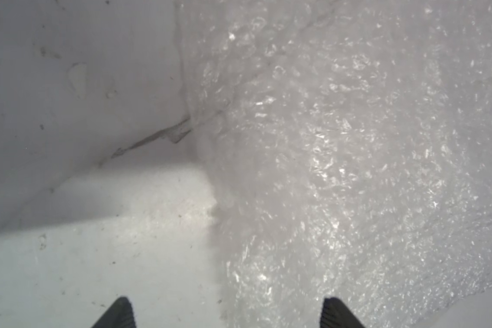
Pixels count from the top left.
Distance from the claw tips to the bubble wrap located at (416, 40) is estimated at 148 mm.
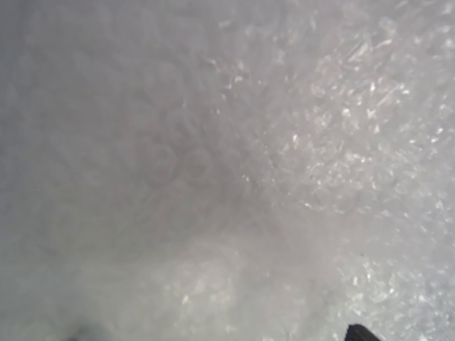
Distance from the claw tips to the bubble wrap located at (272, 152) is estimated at 65 mm.
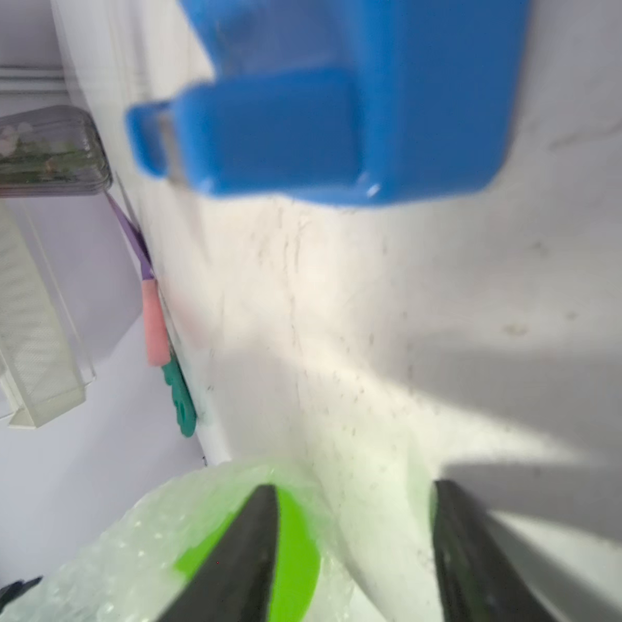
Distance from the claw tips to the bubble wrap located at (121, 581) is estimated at 104 mm.
